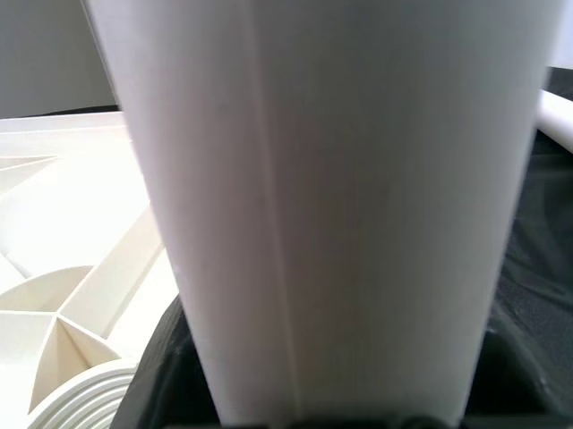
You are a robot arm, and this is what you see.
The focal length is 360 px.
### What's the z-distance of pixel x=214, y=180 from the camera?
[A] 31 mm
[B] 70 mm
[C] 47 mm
C

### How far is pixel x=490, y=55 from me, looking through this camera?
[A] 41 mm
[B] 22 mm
A

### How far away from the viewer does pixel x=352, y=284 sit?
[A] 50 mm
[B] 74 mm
A

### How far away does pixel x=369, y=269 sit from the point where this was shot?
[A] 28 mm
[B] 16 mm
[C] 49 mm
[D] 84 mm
C

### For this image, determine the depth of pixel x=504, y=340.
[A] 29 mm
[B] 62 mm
B

